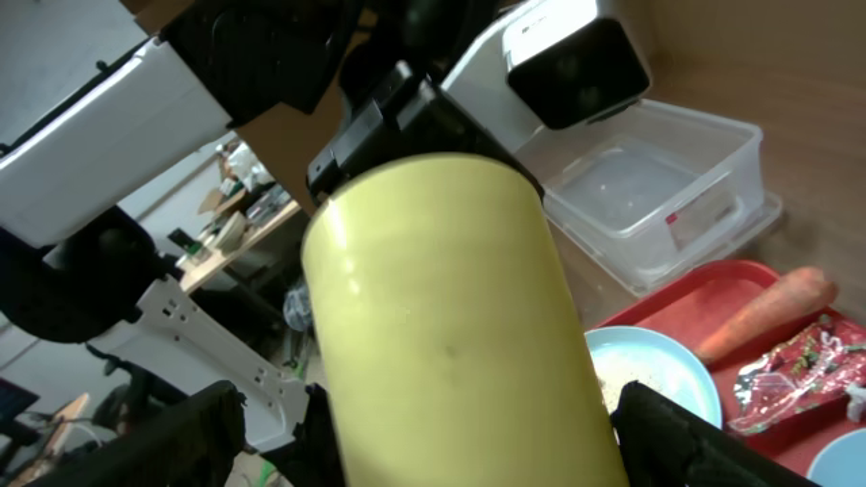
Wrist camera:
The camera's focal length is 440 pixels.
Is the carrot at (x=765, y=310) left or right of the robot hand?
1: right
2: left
1: right
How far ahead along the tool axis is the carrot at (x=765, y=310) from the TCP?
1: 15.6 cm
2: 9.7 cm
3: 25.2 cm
3: 25.2 cm
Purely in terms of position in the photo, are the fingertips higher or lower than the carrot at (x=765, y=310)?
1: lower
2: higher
1: lower
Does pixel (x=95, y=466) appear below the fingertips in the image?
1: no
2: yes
2: yes
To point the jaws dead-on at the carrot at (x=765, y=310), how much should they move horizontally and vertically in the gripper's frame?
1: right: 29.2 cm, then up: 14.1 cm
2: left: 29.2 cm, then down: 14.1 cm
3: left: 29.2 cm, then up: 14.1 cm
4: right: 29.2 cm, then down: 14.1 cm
4: right: 29.2 cm, then down: 14.1 cm
